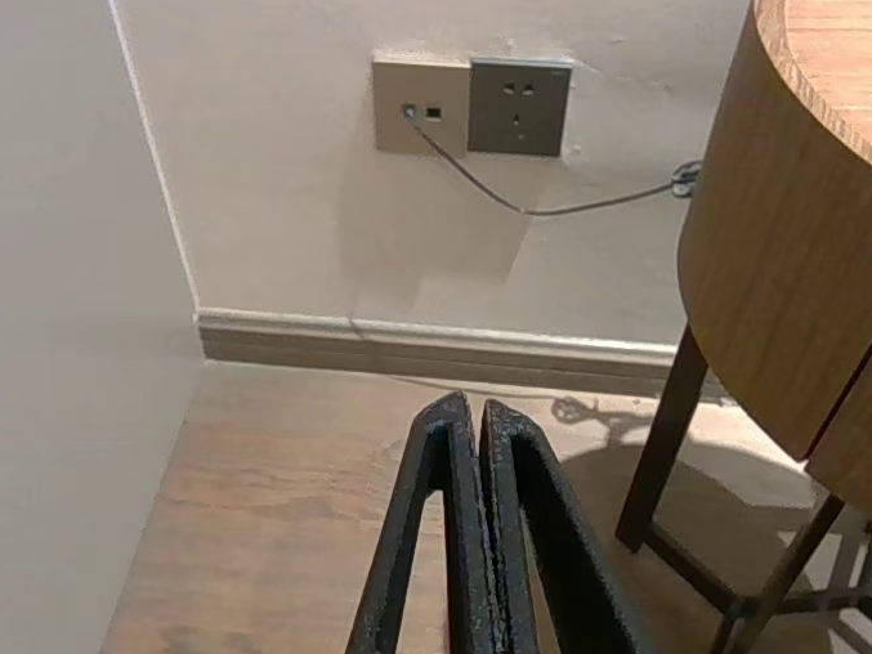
Prompt: Not the length, the width: how wide is the wall socket at (517,88)?
Response: I'd estimate 3.6 inches.

Prompt: In this picture, how far from the camera is the wall socket at (517,88)?
Response: 30.8 inches or so.

